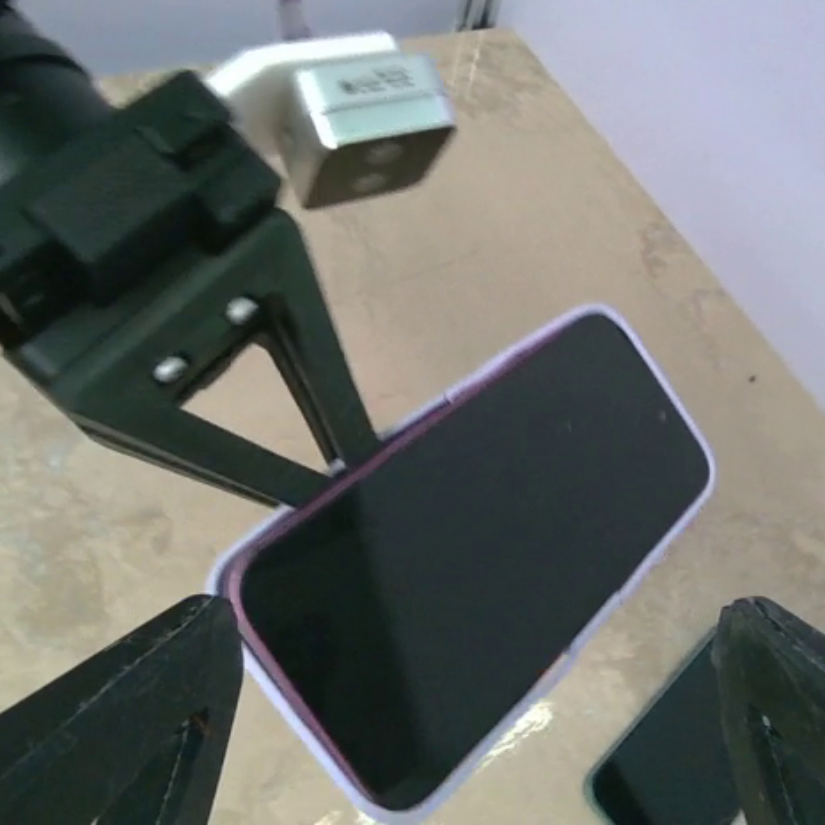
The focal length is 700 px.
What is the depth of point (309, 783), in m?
0.35
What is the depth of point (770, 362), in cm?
56.8
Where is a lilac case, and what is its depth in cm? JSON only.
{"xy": [291, 710], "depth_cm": 15.3}
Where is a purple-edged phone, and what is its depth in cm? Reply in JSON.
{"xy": [410, 604], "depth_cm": 17.0}
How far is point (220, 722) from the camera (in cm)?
8.9
